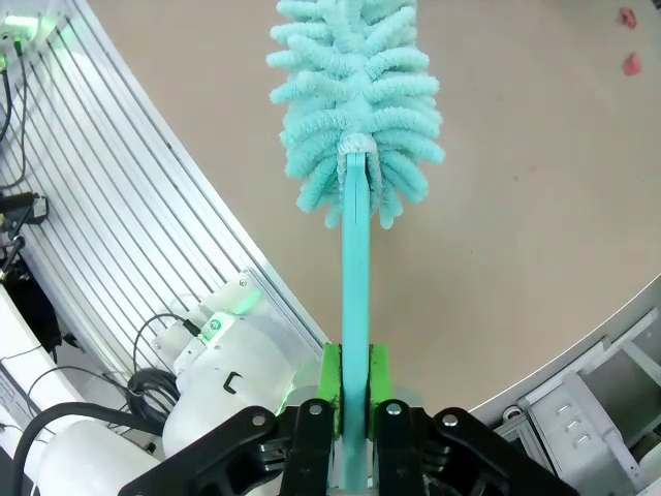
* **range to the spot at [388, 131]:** 12.4cm
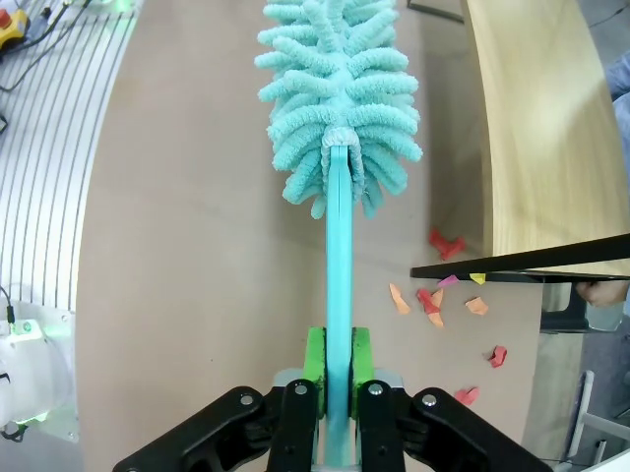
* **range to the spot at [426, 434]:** 9.2cm
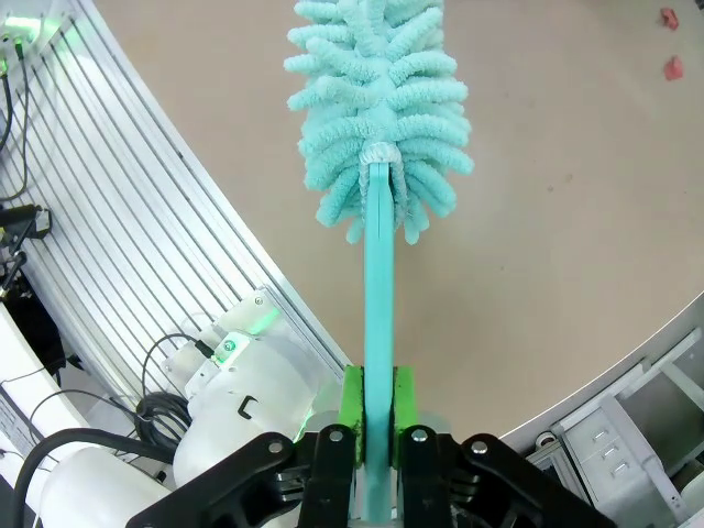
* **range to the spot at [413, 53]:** 12.5cm
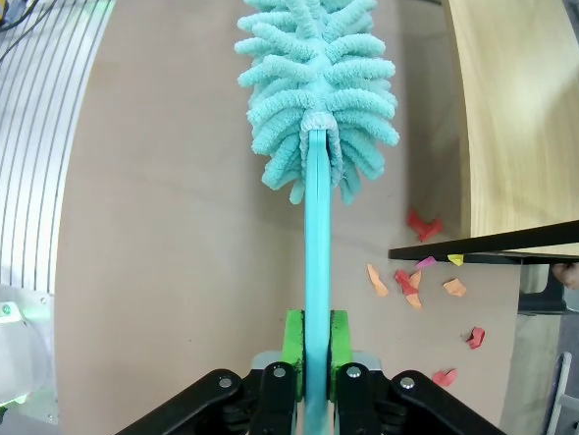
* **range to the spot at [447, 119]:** 39.8cm
